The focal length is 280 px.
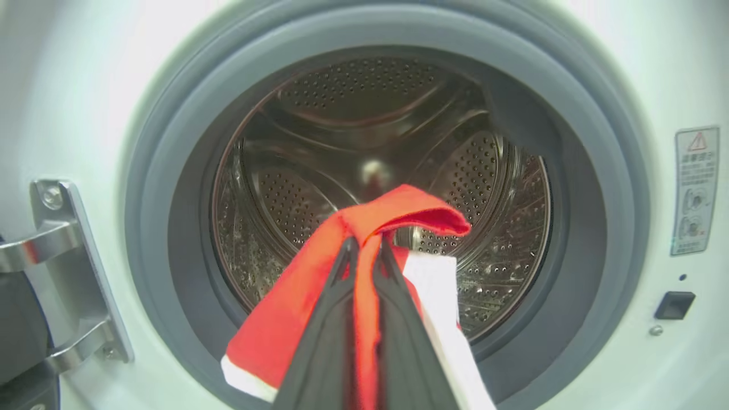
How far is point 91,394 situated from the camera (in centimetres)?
22.4

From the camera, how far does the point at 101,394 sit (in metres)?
0.229
